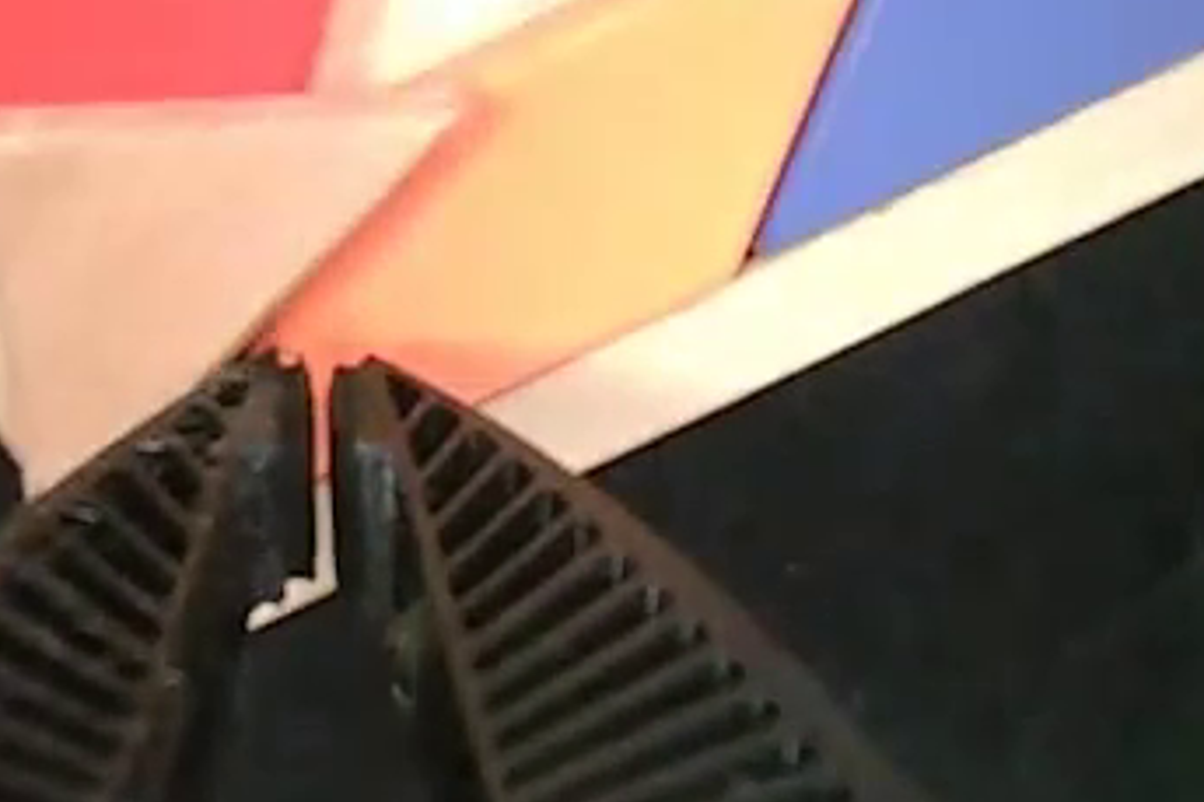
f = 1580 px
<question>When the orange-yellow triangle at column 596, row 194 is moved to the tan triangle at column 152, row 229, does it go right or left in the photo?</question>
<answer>left</answer>
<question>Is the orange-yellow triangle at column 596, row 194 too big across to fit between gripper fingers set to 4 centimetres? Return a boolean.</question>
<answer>false</answer>
